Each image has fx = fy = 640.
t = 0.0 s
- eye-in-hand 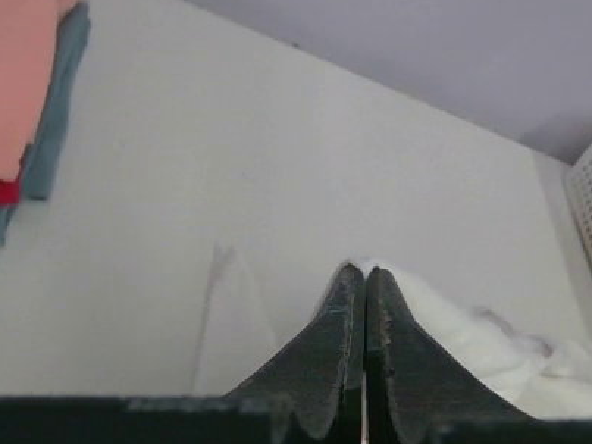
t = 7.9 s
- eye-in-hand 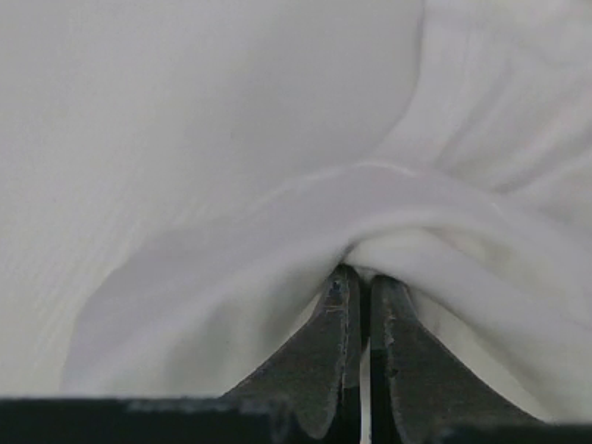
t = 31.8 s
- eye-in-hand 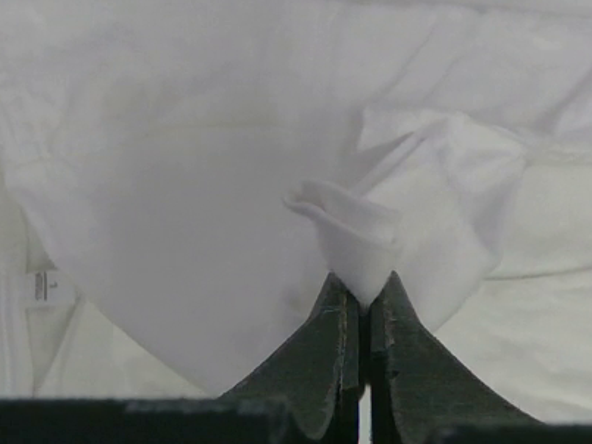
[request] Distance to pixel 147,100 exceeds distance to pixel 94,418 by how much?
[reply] 23.5 cm
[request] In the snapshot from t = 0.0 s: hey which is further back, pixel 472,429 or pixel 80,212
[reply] pixel 80,212
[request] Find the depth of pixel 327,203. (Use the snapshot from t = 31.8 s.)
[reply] 15.5 cm
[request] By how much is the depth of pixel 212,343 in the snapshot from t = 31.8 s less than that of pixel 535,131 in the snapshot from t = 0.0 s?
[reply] 54.3 cm
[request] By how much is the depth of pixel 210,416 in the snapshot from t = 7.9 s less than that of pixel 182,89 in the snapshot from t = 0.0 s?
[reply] 53.9 cm
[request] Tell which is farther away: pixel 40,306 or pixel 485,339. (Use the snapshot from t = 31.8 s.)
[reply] pixel 485,339
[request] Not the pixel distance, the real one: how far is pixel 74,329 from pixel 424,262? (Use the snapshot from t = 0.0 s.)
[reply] 33.0 cm
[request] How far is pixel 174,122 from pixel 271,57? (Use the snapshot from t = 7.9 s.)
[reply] 5.6 cm
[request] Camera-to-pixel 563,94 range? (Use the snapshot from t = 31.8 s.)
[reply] 32.8 cm
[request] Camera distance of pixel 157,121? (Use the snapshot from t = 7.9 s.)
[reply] 31.7 cm
